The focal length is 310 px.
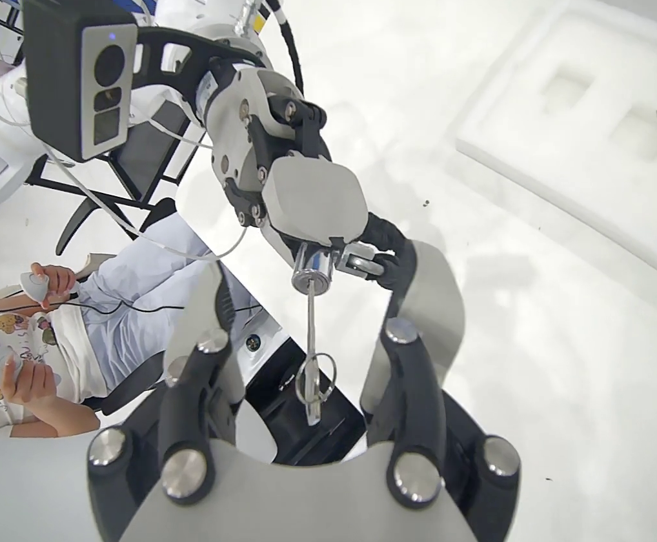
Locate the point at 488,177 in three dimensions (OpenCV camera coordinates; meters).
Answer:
(0.203, -0.119, 0.392)

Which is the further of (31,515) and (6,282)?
(6,282)

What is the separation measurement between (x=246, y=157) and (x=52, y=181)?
972 millimetres

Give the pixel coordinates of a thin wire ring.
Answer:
(316, 379)

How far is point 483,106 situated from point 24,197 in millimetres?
3605

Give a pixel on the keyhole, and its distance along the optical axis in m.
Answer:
(310, 283), 0.144 m

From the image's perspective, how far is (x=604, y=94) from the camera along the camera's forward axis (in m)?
0.316

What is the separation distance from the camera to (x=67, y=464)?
287 mm

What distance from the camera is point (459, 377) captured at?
401 mm

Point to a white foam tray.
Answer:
(523, 128)

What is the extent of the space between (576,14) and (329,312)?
0.482 metres

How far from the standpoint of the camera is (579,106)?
0.326 metres

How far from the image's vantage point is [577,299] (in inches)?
13.73

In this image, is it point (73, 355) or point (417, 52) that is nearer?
point (417, 52)

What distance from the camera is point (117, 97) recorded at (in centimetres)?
13.8

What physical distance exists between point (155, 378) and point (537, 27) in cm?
86.9

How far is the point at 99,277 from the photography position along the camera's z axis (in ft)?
2.568

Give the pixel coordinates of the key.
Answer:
(310, 328)

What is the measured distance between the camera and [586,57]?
0.321 meters

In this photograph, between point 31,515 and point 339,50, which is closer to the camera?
point 31,515

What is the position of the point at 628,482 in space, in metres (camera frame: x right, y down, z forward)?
(0.326, 0.230, 0.317)
